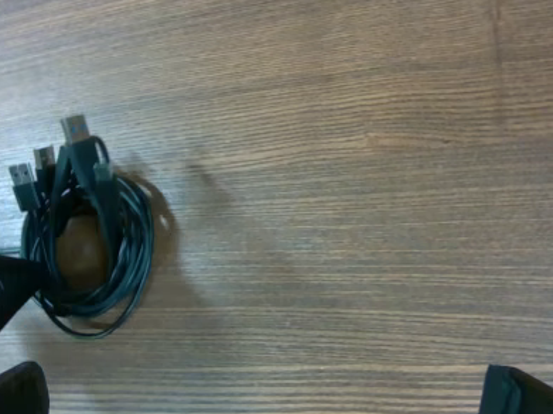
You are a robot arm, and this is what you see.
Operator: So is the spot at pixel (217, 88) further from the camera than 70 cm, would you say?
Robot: no
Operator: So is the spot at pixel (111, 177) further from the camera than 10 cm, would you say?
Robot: yes
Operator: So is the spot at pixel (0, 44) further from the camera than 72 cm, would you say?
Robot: no
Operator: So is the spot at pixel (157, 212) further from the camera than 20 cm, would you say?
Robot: yes
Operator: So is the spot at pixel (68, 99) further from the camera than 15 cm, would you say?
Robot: yes
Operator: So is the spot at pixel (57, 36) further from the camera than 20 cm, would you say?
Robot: yes
